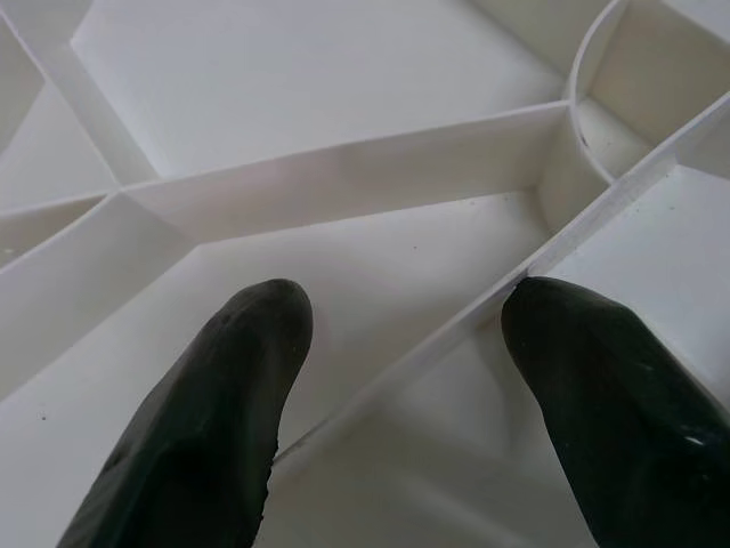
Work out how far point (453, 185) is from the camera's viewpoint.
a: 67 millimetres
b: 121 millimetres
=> b
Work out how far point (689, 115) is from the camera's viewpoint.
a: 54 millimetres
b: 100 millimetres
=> b
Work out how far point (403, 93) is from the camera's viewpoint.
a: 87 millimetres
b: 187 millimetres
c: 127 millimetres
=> c
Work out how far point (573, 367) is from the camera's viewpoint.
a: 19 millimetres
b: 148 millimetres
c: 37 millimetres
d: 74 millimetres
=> d
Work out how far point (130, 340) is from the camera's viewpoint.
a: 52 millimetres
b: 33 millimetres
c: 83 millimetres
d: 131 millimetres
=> d
